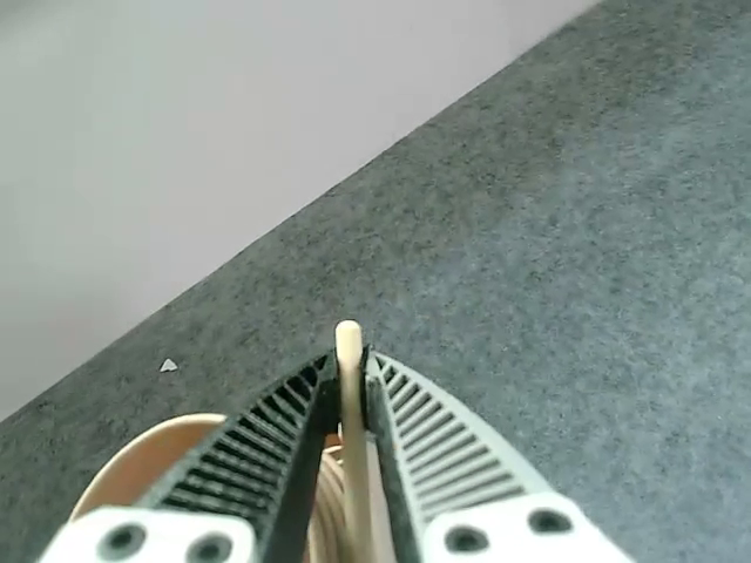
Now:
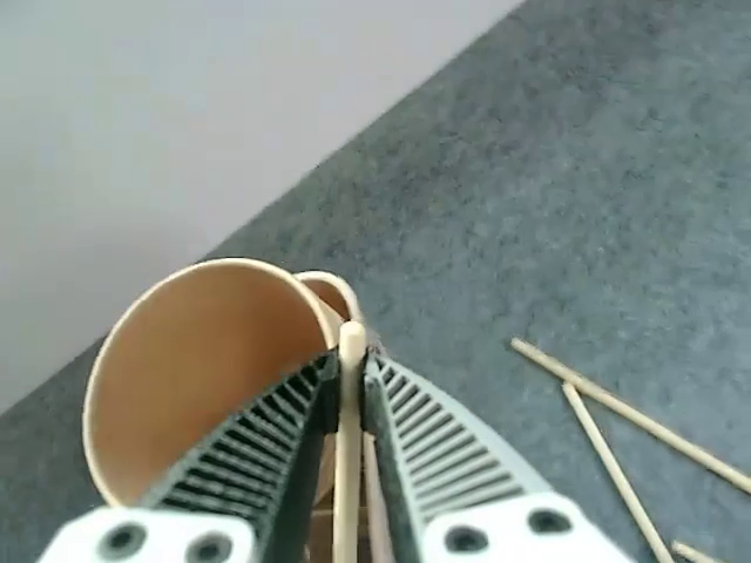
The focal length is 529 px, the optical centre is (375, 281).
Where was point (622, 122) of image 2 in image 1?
[526, 224]
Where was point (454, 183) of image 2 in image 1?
[369, 275]
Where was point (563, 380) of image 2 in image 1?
hidden
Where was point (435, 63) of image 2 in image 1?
[358, 159]
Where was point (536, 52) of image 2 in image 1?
[451, 154]
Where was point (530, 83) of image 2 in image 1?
[444, 183]
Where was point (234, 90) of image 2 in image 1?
[148, 179]
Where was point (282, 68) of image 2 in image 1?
[200, 160]
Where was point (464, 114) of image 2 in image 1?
[382, 208]
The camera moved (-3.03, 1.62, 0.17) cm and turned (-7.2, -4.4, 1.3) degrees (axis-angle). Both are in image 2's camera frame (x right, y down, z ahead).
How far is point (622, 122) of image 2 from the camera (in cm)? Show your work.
Same point in image 1: (526, 224)
Lens distortion: small
Without the rotation = (526, 224) rotated by (7.2, 4.4, -1.3) degrees = (573, 149)
Parallax in x = 573 - 622 = -49 px
Pixels from centre = 573 - 375 = 198 px
Depth = (focal length * move right - pixels from centre * move ahead) / parallax = (529 * (-3.03) - 198 * 0.17) / (-49) = (-1602.87 - 33.66) / (-49) = -1636.53 / (-49) = 33.4 cm
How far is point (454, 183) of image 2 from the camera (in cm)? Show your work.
Same point in image 1: (369, 275)
Lens distortion: small
Without the rotation = (369, 275) rotated by (7.2, 4.4, -1.3) degrees = (409, 208)
Parallax in x = 409 - 454 = -45 px
Pixels from centre = 409 - 375 = 34 px
Depth = (focal length * move right - pixels from centre * move ahead) / parallax = (529 * (-3.03) - 34 * 0.17) / (-45) = (-1602.87 - 5.78) / (-45) = -1608.65 / (-45) = 35.7 cm
